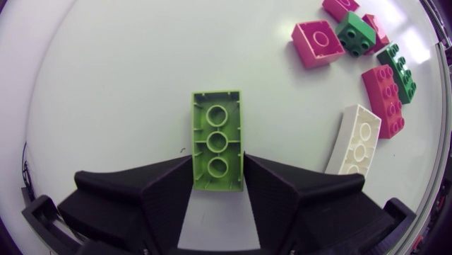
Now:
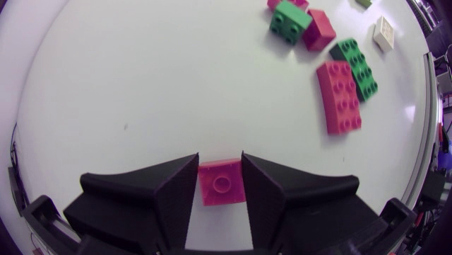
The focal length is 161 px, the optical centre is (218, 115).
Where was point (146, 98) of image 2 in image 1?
hidden
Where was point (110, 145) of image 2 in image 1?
hidden
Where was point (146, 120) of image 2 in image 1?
hidden
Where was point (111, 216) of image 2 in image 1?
on the gripper
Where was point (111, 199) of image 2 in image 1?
on the gripper
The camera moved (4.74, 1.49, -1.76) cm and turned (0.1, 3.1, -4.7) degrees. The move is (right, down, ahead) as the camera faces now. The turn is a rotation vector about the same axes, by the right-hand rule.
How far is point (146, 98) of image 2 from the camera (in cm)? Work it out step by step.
Match in image 1: hidden, so can't triangulate
Depth: about 14.1 cm
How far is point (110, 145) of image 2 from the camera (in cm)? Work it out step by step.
Match in image 1: hidden, so can't triangulate
Depth: about 14.0 cm
